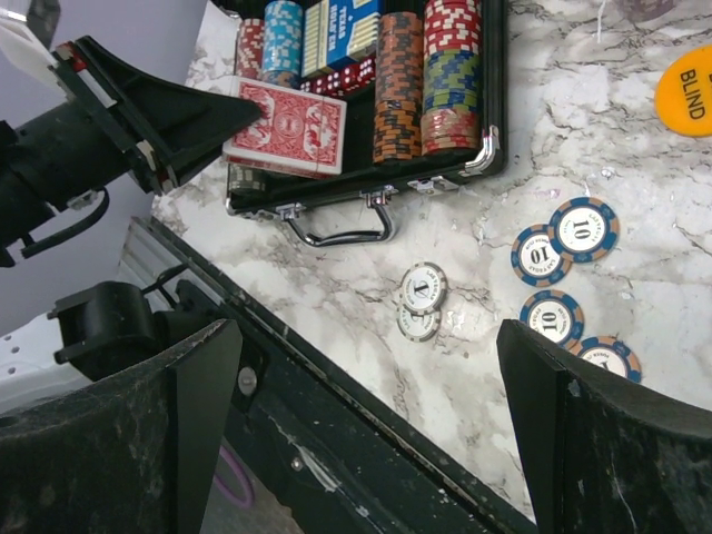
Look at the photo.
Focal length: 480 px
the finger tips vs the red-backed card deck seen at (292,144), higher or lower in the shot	lower
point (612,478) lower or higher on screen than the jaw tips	lower
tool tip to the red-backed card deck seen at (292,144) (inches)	10.1
